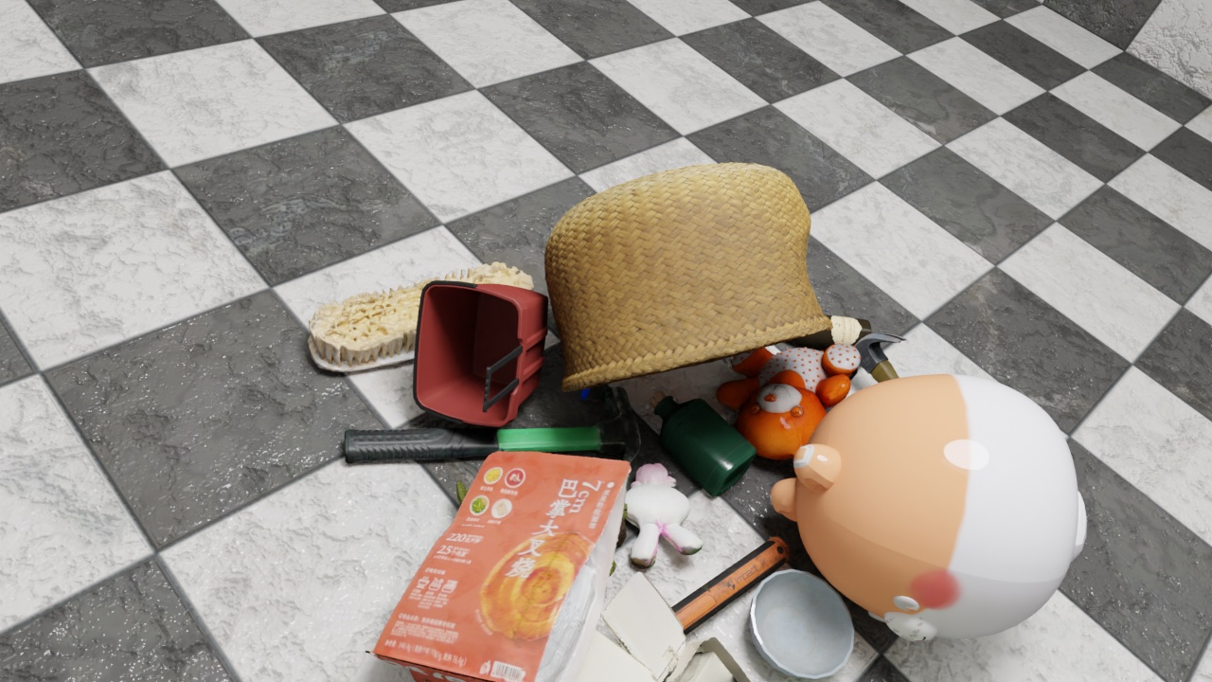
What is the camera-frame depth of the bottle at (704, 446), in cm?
98.6
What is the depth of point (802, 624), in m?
0.840
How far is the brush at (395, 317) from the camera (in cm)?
101.4
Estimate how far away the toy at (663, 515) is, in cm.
91.9
